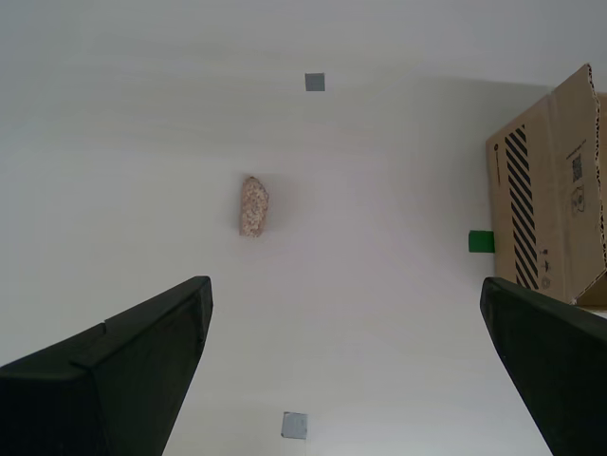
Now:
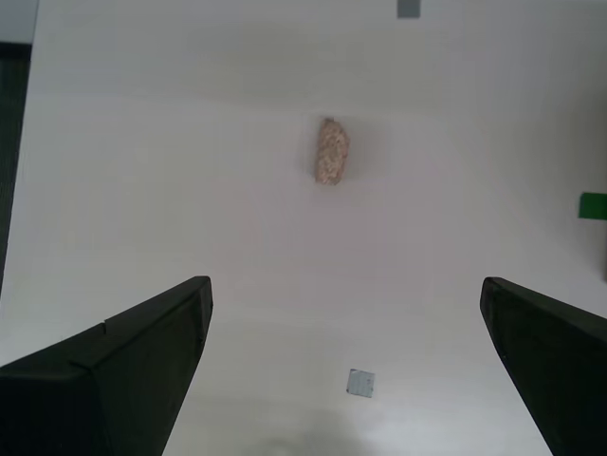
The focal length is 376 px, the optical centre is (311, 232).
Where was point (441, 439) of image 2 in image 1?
out of view
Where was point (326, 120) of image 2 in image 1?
[247, 177]
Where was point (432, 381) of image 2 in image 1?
[361, 414]
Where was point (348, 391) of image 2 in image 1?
[283, 436]
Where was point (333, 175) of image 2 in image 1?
[255, 227]
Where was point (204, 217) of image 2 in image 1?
[130, 274]
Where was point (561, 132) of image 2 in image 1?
[446, 182]
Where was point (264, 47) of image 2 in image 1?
[186, 114]
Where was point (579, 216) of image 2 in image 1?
[470, 250]
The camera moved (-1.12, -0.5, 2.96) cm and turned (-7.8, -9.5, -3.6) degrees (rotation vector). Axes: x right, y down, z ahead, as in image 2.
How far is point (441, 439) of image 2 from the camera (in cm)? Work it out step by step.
Same point in image 1: out of view, so can't triangulate
Depth by eye ≈ 35.0 cm
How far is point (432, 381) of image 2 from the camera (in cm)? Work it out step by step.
Same point in image 1: (361, 414)
Lens distortion: small
With the camera's turn undone = (361, 414) rotated by (7.8, 9.5, 3.6) degrees = (412, 364)
Shift in x = 412 - 432 = -20 px
Pixels from centre = 412 - 311 = 101 px
Depth = (focal length × move right - pixels from centre × move ahead) / shift = (376 × (-1.12) - 101 × 2.96) / (-20) = (-421.12 - 298.96) / (-20) = -720.08 / (-20) = 36.0 cm
